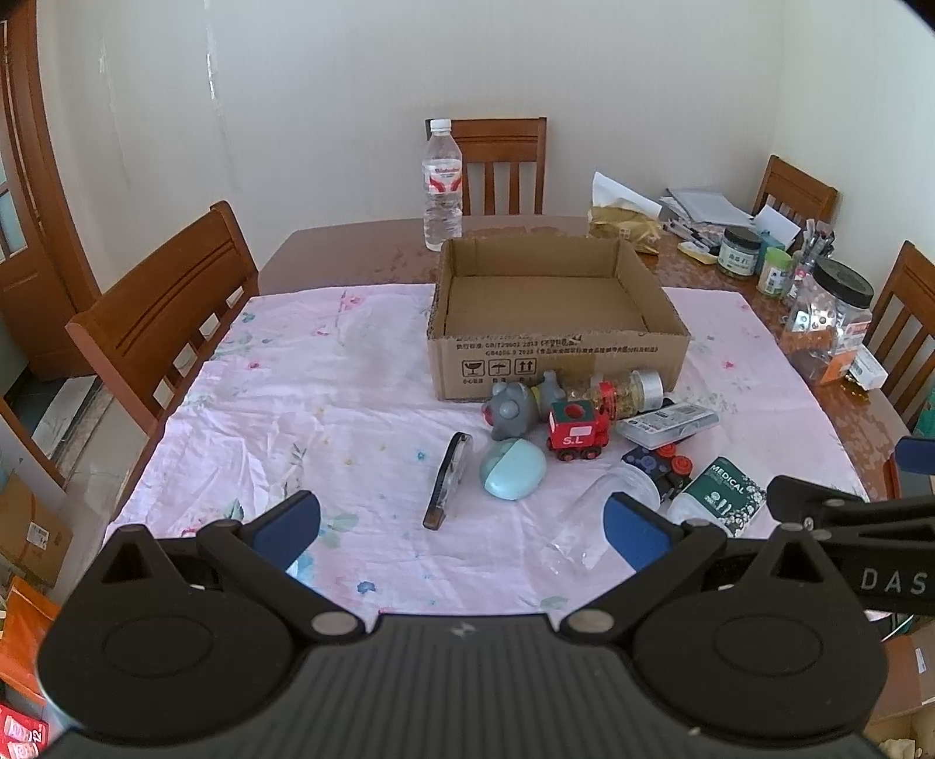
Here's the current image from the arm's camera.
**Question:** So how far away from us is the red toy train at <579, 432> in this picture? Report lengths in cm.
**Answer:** 35.0 cm.

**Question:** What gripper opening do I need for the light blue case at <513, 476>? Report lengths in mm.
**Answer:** 51 mm.

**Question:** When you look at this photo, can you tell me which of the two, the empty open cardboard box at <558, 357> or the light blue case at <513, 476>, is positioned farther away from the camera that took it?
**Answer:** The empty open cardboard box.

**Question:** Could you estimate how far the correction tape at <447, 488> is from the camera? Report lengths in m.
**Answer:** 0.328 m.

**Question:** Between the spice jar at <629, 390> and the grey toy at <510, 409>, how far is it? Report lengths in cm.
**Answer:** 11.1 cm.

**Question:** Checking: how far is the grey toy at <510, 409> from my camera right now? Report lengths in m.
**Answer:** 0.377 m.

